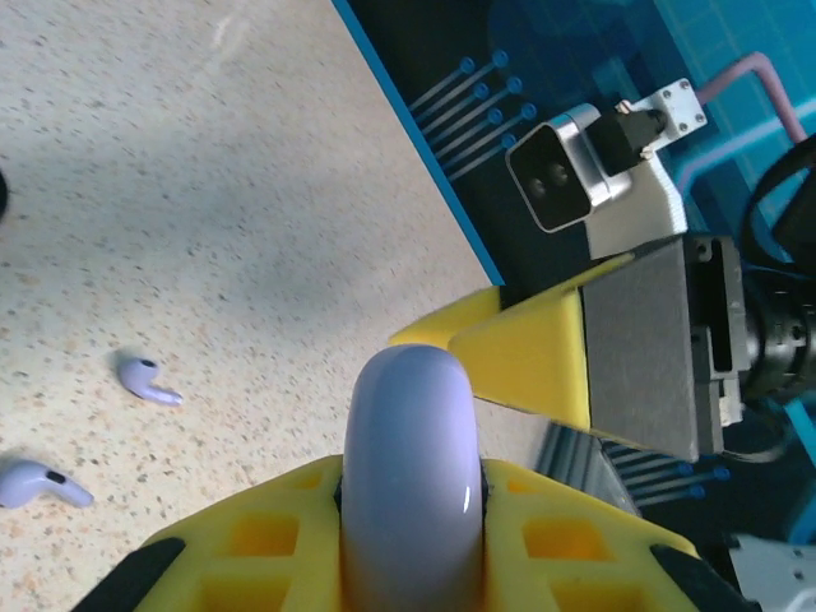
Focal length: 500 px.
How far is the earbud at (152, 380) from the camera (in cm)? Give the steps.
True size ~ 1.6 cm
Edges: (143, 398), (158, 369)
Size in the image = sqrt((158 - 143)**2 + (398 - 369)**2) = 33 px
Distance = focal length * true size / size in the image = 500 * 1.6 / 33 = 24.2 cm
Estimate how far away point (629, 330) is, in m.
0.128
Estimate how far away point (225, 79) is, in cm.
37.9
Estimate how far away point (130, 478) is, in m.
0.214
